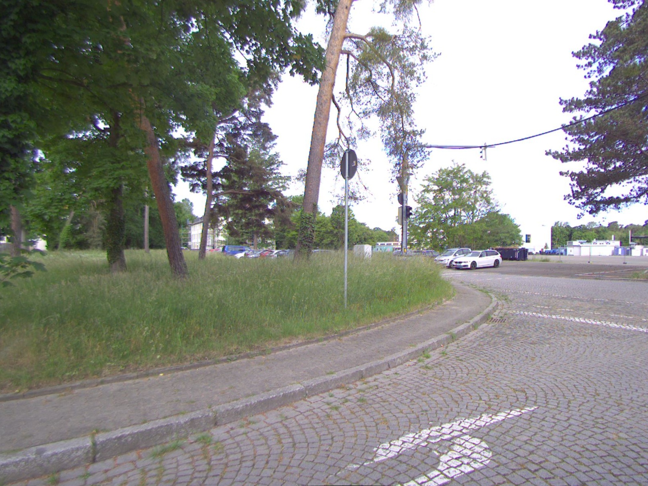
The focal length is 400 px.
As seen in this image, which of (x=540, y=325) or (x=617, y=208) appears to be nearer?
(x=540, y=325)

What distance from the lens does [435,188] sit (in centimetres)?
4387

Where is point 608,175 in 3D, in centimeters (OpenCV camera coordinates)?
(1823, -418, 2443)

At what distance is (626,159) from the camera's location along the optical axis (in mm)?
23118

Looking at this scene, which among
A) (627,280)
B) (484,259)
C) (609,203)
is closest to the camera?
(627,280)

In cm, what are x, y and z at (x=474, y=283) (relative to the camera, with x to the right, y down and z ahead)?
(627, 163, 1620)

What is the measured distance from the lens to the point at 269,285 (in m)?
7.79

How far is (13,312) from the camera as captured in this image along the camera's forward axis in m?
5.48

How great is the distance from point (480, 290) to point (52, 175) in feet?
54.3

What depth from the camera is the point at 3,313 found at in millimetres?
4923

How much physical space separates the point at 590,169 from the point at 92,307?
30.7 meters

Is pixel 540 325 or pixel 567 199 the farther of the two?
pixel 567 199

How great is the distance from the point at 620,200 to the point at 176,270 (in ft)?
92.1

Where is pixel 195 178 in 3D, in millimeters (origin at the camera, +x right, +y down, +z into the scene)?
(-9891, -4786, 31688)

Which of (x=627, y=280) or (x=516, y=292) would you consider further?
(x=627, y=280)

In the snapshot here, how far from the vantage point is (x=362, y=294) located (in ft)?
27.4

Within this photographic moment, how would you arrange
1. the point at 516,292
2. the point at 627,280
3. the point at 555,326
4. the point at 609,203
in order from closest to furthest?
the point at 555,326
the point at 516,292
the point at 627,280
the point at 609,203

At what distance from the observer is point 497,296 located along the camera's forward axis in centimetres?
1279

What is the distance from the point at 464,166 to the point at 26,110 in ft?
136

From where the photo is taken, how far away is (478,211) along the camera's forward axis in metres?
44.9

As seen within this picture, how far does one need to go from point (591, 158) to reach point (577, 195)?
143 inches

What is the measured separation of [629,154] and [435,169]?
2292 cm

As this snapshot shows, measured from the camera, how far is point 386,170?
1633cm
